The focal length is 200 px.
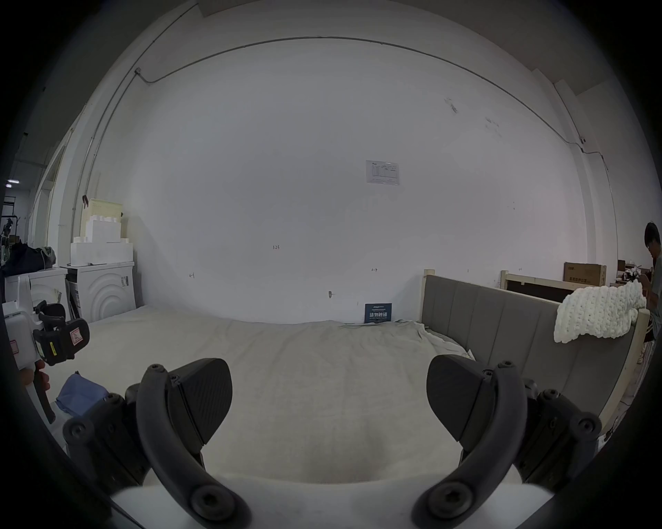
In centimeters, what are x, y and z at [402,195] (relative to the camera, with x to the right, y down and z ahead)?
(46.9, -46.0, 119.4)

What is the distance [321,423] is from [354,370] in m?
0.268

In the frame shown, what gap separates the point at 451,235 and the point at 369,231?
24.34 inches

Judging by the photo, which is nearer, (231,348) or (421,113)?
(231,348)

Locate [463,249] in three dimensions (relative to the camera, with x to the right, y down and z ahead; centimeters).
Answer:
(97.4, -11.2, 122.9)

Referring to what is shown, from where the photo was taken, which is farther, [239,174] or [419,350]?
[239,174]

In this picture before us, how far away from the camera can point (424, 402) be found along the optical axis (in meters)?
0.432

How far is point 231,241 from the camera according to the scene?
3.831 ft

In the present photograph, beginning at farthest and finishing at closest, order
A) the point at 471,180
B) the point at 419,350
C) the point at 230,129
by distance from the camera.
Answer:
the point at 471,180 → the point at 230,129 → the point at 419,350

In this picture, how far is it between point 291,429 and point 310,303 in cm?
86.2

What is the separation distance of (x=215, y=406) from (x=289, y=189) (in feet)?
4.087

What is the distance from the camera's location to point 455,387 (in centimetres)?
6.3

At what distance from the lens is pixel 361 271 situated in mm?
1211

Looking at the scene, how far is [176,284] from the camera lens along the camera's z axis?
116.4 centimetres

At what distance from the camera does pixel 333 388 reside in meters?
0.539

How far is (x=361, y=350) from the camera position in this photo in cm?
79.6

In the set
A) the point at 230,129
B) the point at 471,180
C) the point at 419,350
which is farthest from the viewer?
the point at 471,180

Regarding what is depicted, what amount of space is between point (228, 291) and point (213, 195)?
2.190 ft

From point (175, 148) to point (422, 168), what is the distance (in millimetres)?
1964

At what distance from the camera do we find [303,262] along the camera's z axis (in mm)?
1195

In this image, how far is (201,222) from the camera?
1.150 metres

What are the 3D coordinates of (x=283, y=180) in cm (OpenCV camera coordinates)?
(-30.3, -53.9, 115.9)

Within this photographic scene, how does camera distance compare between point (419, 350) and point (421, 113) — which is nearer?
point (419, 350)
